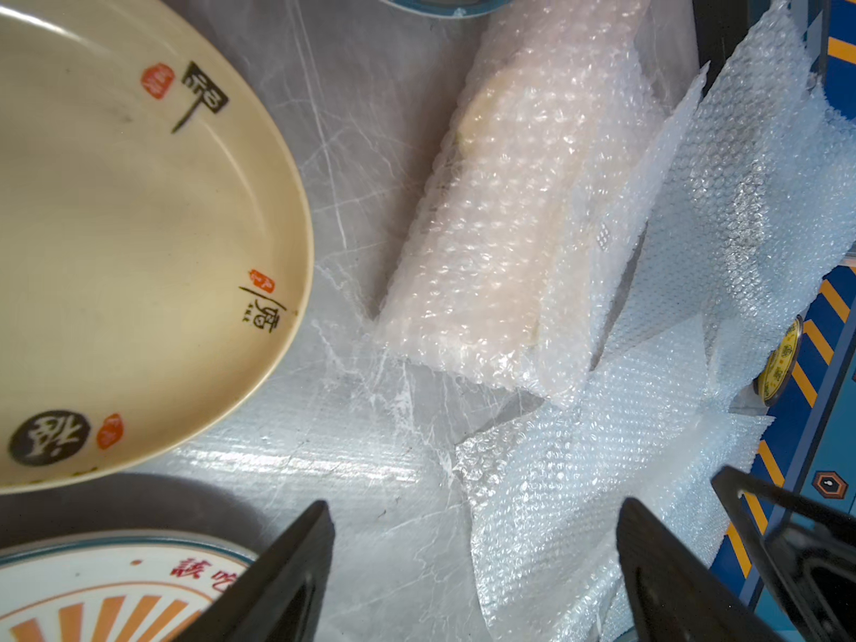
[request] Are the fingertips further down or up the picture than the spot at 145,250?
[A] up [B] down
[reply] B
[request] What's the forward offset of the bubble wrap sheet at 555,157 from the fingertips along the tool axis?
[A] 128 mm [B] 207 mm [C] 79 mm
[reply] A
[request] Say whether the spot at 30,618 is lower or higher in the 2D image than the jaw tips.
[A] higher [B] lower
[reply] B
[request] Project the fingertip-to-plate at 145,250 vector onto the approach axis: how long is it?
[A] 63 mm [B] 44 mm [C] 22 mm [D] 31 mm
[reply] A
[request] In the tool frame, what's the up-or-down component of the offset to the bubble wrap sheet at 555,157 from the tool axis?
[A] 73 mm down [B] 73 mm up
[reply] B
